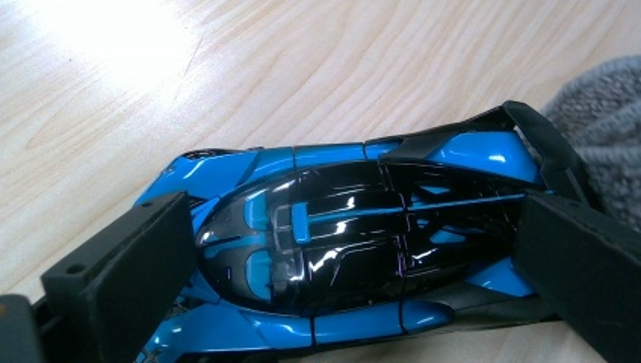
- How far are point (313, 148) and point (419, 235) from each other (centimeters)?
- 4.5 cm
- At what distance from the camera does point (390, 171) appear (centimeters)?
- 9.7 cm
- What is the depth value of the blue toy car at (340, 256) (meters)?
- 0.085 m
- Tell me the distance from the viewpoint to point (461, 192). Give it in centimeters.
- 9.7 cm
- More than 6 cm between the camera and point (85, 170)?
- Yes
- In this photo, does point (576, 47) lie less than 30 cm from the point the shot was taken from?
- Yes
